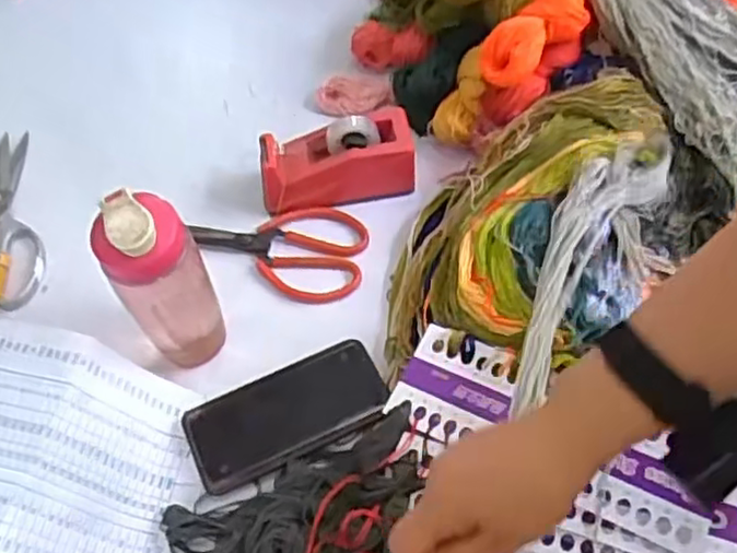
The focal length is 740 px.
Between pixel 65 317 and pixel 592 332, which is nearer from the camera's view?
pixel 592 332

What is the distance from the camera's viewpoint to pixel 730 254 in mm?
368

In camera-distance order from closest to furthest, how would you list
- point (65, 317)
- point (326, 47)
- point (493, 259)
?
point (493, 259) → point (65, 317) → point (326, 47)

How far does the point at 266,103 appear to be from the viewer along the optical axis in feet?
2.784

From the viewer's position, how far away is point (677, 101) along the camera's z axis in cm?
68.5

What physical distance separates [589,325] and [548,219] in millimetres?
110

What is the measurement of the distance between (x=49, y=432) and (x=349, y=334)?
25.8 centimetres

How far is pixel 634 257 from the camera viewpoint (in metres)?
0.610

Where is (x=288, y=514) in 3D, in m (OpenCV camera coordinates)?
(-0.060, 0.179, 0.555)

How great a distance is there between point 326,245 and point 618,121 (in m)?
0.297

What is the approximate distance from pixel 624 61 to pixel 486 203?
20.0 cm

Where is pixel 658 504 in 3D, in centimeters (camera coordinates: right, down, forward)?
(19.5, 15.3, 49.7)

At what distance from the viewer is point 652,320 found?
0.392 meters

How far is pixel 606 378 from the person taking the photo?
40.2cm

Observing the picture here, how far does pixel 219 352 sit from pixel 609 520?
0.364m

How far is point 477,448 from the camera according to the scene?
1.411 feet

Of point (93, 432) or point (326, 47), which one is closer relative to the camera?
point (93, 432)

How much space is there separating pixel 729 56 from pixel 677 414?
451 millimetres

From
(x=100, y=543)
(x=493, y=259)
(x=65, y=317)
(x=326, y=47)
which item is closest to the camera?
(x=100, y=543)

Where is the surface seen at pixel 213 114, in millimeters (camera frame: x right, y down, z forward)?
(-176, -185, 840)

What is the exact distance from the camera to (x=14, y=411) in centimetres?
56.3

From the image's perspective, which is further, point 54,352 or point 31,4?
point 31,4

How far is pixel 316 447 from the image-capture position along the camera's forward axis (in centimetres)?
60.5
